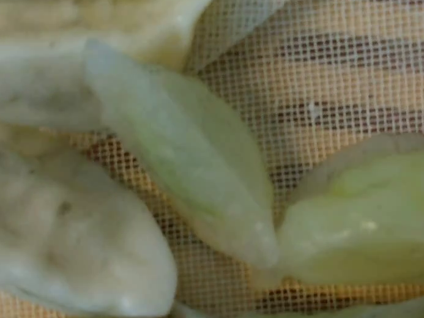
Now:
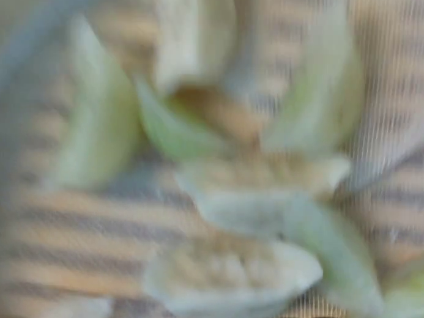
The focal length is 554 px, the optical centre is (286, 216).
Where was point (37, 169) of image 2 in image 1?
out of view
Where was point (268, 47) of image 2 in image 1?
out of view
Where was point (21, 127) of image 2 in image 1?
out of view
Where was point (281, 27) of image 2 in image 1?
out of view
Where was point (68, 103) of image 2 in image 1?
out of view
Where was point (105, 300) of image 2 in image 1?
out of view
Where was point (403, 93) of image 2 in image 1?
out of view
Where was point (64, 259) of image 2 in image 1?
out of view
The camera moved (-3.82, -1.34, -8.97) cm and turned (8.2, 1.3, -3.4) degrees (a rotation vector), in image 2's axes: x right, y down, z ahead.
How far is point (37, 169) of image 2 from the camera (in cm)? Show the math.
Same point in image 1: out of view, so can't triangulate
Depth ≈ 20.8 cm
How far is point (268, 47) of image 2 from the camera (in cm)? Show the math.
Same point in image 1: out of view, so can't triangulate
Depth ≈ 20.8 cm
